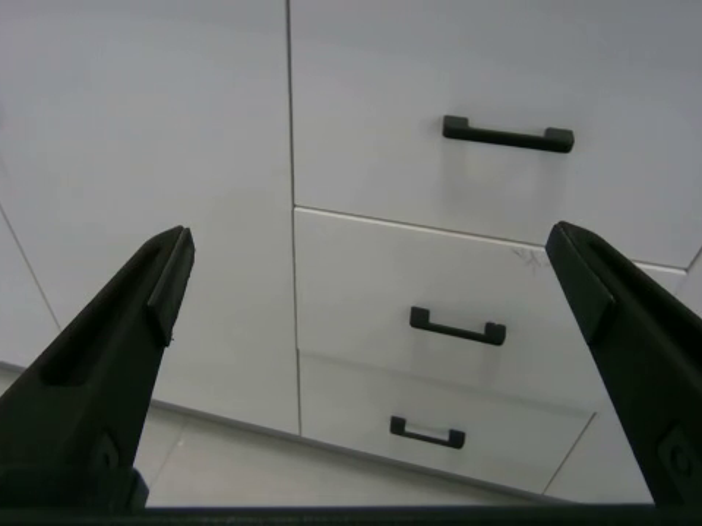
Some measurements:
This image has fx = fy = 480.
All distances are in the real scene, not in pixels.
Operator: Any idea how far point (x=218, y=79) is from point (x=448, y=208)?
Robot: ~23.0 cm
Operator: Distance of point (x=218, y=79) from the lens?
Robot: ~41.0 cm
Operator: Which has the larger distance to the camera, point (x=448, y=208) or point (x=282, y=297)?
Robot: point (x=282, y=297)
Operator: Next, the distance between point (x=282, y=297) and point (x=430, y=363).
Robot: ~18.7 cm
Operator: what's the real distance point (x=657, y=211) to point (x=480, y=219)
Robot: ~14.2 cm
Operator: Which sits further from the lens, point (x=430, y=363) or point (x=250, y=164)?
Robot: point (x=430, y=363)
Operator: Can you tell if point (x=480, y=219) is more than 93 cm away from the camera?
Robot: no
